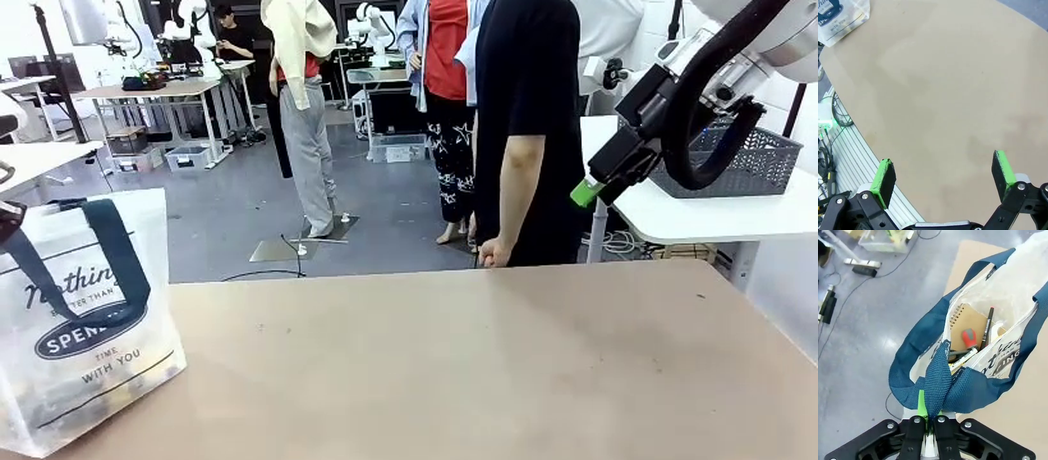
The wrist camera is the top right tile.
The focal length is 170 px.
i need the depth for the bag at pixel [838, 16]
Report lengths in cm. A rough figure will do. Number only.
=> 52
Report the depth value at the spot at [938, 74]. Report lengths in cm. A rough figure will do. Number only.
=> 49
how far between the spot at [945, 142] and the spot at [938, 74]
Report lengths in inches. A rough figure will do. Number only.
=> 7
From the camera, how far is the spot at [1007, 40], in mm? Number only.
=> 426
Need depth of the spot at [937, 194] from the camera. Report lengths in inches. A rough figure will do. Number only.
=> 17
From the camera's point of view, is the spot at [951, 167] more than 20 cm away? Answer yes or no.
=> Yes.
